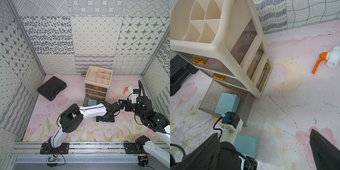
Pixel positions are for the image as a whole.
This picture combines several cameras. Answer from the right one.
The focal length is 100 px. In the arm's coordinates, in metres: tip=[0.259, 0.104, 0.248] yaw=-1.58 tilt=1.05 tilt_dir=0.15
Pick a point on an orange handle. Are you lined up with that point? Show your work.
Orange handle: pixel (323, 56)
Where the gripper would land, going straight down: (284, 144)
Gap right in the image: about 0.174 m
Gap up in the image: about 0.261 m
Image right, in the arm's axes = (cos(yaw), sin(yaw)) = (cos(-1.58), sin(-1.58)) = (-0.009, -1.000)
Image up, in the arm's axes = (-sin(yaw), cos(yaw)) = (1.000, -0.009)
Move = gap right * image right + gap up * image up = 0.174 * (-0.009, -1.000) + 0.261 * (1.000, -0.009) = (0.259, -0.176) m
Target = tip + move = (0.259, 0.104) + (0.259, -0.176) = (0.518, -0.072) m
Distance to move = sqrt(0.259^2 + (-0.176)^2) = 0.313 m
Lined up (within 0.02 m)? 0.313 >= 0.02, so no
